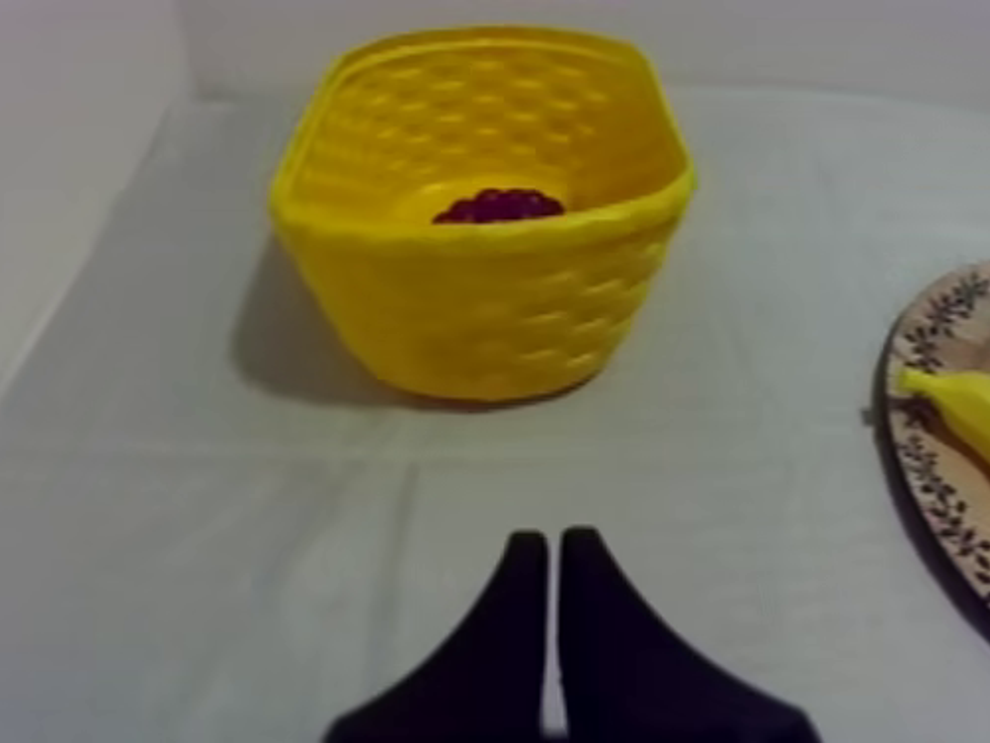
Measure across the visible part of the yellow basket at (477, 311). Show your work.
Actual span ≈ 17.4 cm
Edges: (273, 214), (680, 214)
Apparent span = 680 − 273 = 407 px
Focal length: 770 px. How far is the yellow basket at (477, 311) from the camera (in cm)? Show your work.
Distance from the camera = focal length × actual span / apparent span = 770 × 17.4 / 407 = 32.9 cm
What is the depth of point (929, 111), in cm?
62.0
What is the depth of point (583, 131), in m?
0.483
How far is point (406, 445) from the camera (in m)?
0.368
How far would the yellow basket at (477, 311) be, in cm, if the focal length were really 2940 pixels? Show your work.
Distance from the camera = focal length × actual span / apparent span = 2940 × 17.4 / 407 = 125.7 cm
